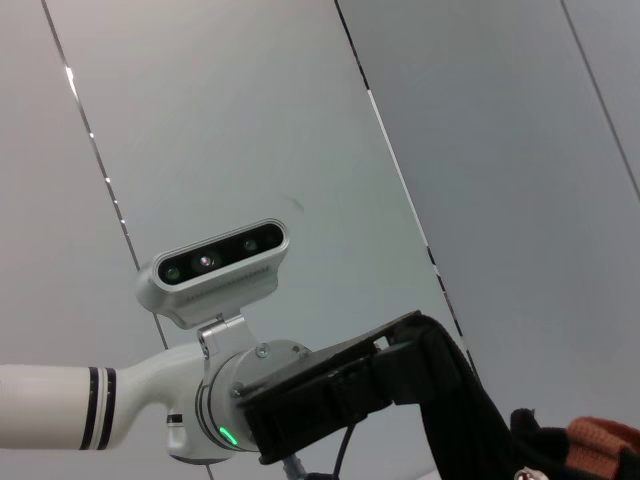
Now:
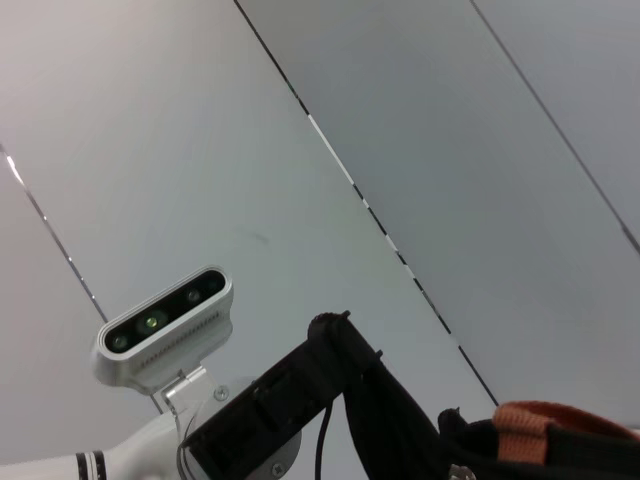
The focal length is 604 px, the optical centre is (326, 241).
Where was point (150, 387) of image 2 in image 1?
[189, 323]
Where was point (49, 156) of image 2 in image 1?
[108, 76]
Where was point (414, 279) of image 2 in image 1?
[438, 276]
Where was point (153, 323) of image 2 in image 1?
[207, 263]
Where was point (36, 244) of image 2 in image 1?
[79, 160]
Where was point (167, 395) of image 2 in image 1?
[203, 334]
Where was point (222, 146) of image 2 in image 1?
[278, 104]
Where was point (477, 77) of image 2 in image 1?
[554, 90]
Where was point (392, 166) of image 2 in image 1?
[443, 161]
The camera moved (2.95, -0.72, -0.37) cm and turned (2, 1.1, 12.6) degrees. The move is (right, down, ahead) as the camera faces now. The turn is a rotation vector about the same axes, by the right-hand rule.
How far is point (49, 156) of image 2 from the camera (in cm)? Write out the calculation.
In image 1: (108, 76)
Lens distortion: small
Corrected for the turn = (108, 76) rotated by (-2, -1.1, -12.6) degrees = (68, 150)
Disparity in x = 68 - 49 = 19 px
Pixels from centre = 68 - 326 = -258 px
Depth = (focal length * move right - pixels from centre * move ahead) / disparity = (604 * 2.95 - (-258) * (-0.37)) / 19 = (1781.8 - 95.46) / 19 = 1686.34 / 19 = 88.8 cm
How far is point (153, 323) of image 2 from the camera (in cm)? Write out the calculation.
In image 1: (207, 263)
Lens distortion: small
Corrected for the turn = (207, 263) rotated by (-2, -1.1, -12.6) degrees = (205, 311)
Disparity in x = 205 - 153 = 52 px
Pixels from centre = 205 - 326 = -121 px
Depth = (focal length * move right - pixels from centre * move ahead) / disparity = (604 * 2.95 - (-121) * (-0.37)) / 52 = (1781.8 - 44.77) / 52 = 1737.03 / 52 = 33.4 cm
